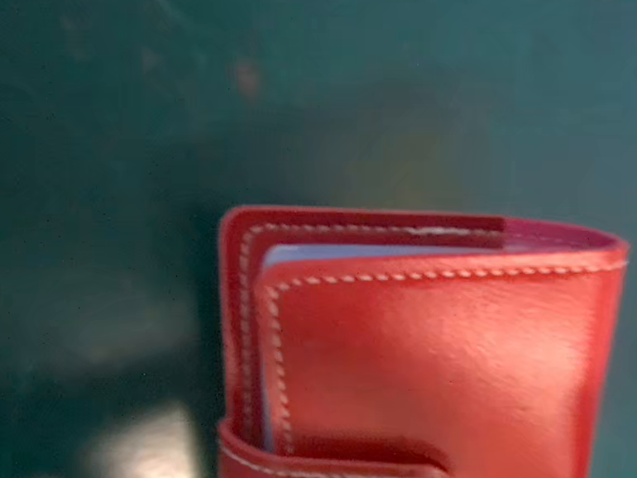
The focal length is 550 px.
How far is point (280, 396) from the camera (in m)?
0.100
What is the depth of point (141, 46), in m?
0.099
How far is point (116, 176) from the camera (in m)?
0.100
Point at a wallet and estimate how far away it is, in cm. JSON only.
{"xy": [418, 336], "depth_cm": 10.2}
